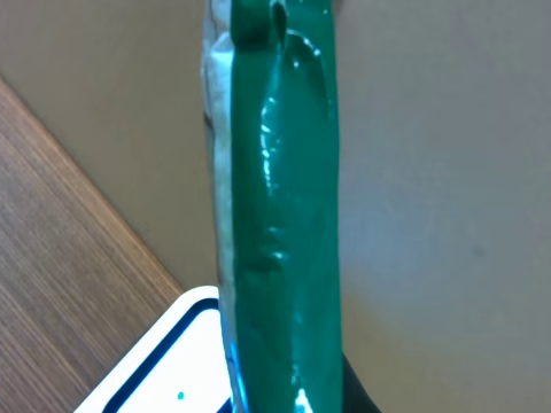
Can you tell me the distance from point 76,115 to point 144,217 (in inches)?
3.60

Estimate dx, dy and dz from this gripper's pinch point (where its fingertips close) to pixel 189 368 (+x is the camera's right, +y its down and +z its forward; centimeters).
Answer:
(-4.9, 4.7, 9.6)

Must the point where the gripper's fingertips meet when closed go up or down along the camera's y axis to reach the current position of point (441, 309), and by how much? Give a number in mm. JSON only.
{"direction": "down", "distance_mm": 25}

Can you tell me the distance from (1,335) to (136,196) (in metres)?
0.12

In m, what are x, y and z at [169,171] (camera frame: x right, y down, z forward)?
(-0.074, -0.025, 0.268)

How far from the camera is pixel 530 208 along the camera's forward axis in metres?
0.17

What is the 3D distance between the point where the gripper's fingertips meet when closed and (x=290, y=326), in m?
0.04

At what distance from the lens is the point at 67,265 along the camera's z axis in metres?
0.26

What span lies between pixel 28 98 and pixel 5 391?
21.9 cm

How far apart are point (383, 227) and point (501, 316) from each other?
0.08m

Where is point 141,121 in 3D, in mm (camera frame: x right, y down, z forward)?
(-92, -59, 263)

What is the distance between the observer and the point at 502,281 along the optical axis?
190mm

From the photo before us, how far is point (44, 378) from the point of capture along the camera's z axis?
0.22 meters

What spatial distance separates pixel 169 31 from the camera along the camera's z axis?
23.0cm

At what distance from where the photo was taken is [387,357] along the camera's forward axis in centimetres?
23.9

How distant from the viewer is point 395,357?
23.6cm

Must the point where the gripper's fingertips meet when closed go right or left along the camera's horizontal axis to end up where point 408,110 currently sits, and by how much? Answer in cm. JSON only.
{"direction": "right", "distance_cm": 6.1}

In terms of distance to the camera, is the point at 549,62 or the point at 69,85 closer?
the point at 549,62

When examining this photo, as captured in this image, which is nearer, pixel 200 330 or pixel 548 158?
pixel 548 158

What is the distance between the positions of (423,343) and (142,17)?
0.27 metres

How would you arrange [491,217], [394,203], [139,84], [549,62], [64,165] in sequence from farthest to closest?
[64,165] > [139,84] > [394,203] > [491,217] > [549,62]

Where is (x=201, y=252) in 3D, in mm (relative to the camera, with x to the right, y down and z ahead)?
(-55, 35, 283)

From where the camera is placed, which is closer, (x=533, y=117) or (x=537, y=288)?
(x=533, y=117)

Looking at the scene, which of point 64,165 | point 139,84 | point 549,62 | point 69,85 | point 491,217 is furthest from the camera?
point 64,165

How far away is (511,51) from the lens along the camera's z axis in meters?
0.16

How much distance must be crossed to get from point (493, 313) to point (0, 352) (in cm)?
27.3

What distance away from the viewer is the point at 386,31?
0.18 metres
